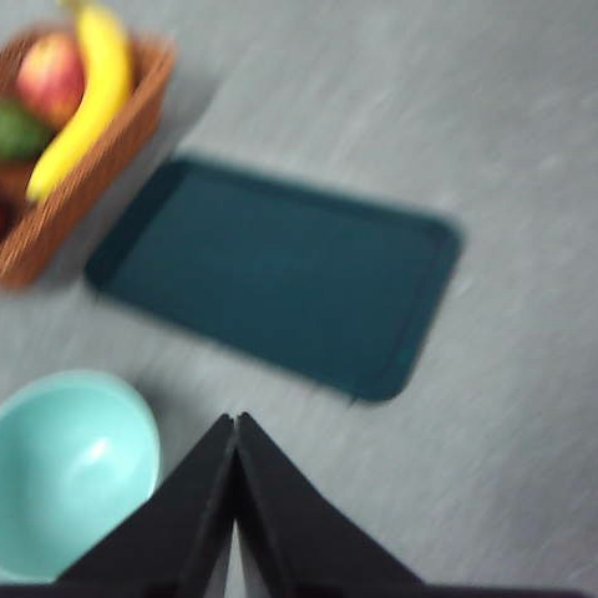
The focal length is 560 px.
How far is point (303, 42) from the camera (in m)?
0.57
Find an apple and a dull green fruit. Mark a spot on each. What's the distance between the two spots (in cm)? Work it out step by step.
Apple: pixel (50, 84), depth ≈ 50.8 cm
Dull green fruit: pixel (3, 131), depth ≈ 50.1 cm
Gap across the image ≈ 6.0 cm
Depth gap = 50.8 - 50.1 = 0.7 cm
Total distance = √(gap across the image² + depth gap²) = √(6.0² + 0.7²) = 6.0 cm
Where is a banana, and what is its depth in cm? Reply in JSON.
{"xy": [102, 37], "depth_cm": 50.4}
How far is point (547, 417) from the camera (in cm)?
34.0
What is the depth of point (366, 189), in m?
0.46
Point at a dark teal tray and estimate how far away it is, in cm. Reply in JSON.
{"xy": [320, 283], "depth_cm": 41.6}
